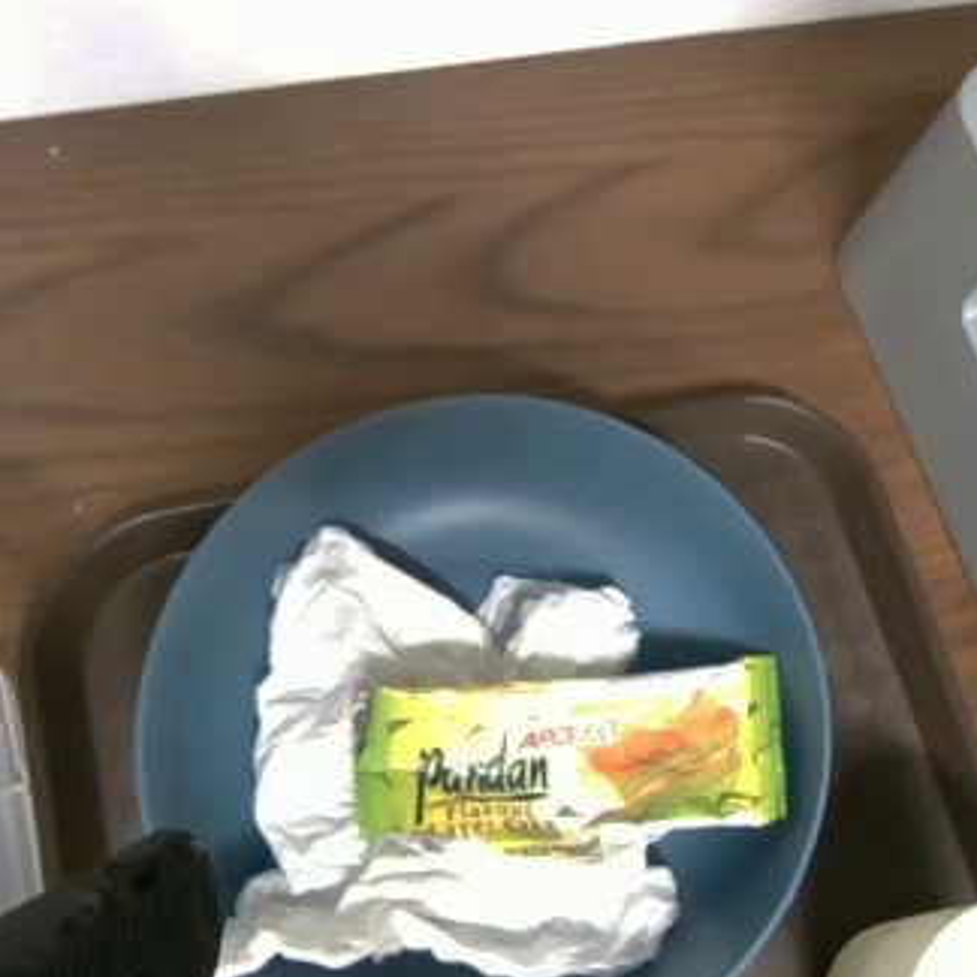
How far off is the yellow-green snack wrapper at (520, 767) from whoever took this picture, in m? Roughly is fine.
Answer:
about 0.30 metres
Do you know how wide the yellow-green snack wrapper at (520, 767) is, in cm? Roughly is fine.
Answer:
about 5 centimetres
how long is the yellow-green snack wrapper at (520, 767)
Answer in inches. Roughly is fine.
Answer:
about 5 inches
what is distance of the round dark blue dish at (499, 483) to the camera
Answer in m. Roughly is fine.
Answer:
about 0.33 metres
